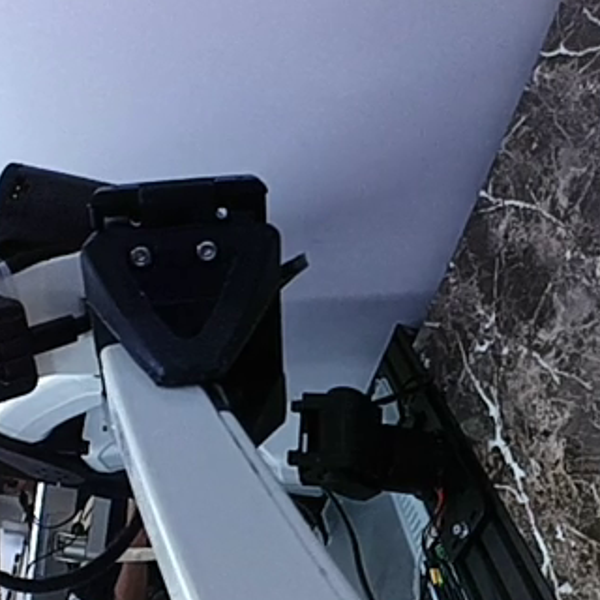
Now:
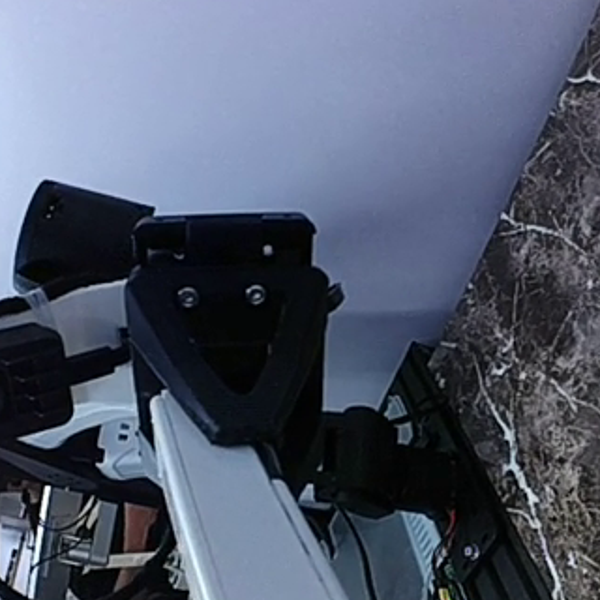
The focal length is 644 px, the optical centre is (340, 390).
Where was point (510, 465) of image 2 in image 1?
[496, 441]
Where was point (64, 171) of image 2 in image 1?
[36, 160]
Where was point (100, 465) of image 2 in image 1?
[85, 458]
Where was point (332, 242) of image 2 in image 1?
[312, 227]
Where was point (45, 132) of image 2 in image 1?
[22, 128]
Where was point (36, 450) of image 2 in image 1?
[22, 445]
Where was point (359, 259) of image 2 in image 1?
[339, 242]
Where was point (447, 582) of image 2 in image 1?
[438, 562]
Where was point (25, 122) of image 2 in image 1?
[1, 120]
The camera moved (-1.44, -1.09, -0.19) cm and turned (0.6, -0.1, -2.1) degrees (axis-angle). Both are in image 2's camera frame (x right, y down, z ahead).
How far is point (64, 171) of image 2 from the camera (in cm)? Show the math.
In image 1: (36, 160)
Lens distortion: too large to triangulate
Depth by eye ≈ 57.2 cm
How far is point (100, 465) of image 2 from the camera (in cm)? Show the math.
In image 1: (85, 458)
Lens distortion: too large to triangulate
Depth by eye ≈ 53.7 cm
